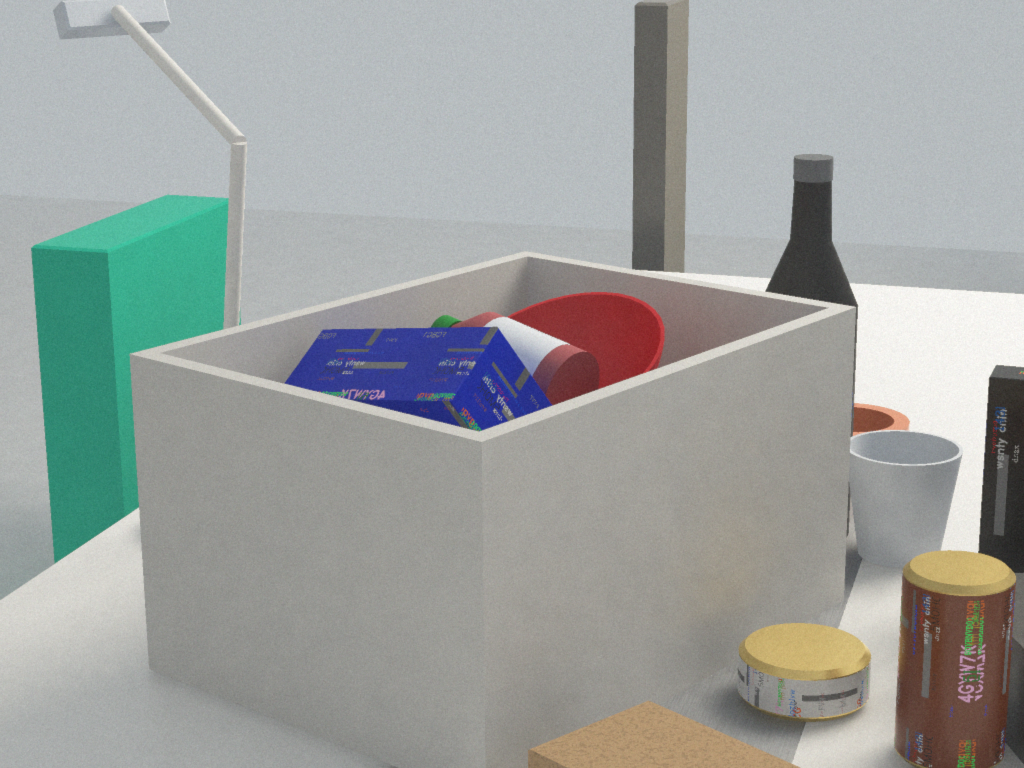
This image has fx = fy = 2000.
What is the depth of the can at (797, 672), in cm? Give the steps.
True span ~ 8.3 cm
Endpoints: (738, 672), (870, 672)
Span in pixels = 870 - 738 = 132 px
Depth = focal length * true span / span in pixels = 2000 * 8.3 / 132 = 125.8 cm
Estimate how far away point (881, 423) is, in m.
1.750
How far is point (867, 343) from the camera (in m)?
2.166
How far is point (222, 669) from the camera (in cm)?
129.7
